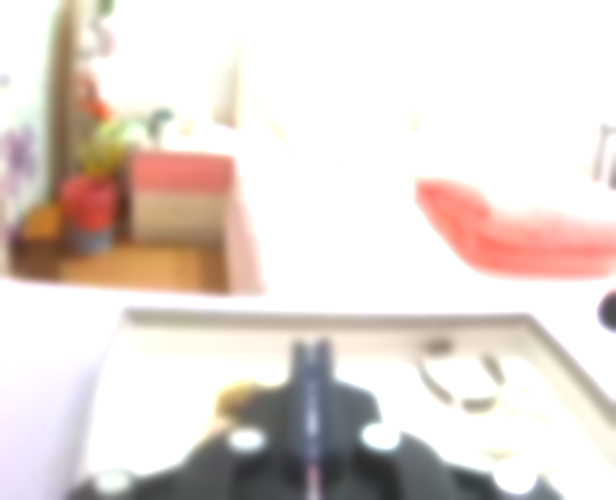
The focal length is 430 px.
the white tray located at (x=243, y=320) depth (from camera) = 1ft
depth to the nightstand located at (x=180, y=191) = 6ft
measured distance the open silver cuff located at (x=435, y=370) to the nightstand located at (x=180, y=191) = 5ft
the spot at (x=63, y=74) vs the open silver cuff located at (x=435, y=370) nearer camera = The open silver cuff located at (x=435, y=370)
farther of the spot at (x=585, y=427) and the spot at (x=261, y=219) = The spot at (x=261, y=219)
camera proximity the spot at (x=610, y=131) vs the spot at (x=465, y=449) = The spot at (x=465, y=449)
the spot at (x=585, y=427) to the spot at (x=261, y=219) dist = 4ft
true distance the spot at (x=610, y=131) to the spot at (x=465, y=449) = 9ft
